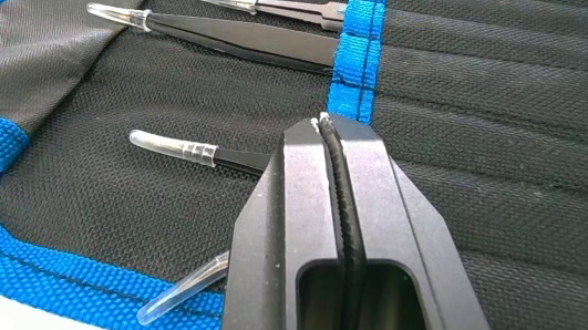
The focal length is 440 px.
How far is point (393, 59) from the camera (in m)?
0.135
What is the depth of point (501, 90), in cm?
12.8
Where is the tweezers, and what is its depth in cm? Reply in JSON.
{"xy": [277, 47], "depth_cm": 13.9}
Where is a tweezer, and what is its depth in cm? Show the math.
Position in the image: (327, 14)
Edge pixels: (217, 5), (344, 17)
Apparent size = √((344 - 217)² + (17 - 5)²) = 128 px
True size ≈ 4.8 cm
Distance from the camera = focal length · true size / apparent size = 440 · 4.8 / 128 = 16.5 cm
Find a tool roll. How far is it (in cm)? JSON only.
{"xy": [484, 53], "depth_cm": 14.1}
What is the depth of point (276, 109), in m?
0.130
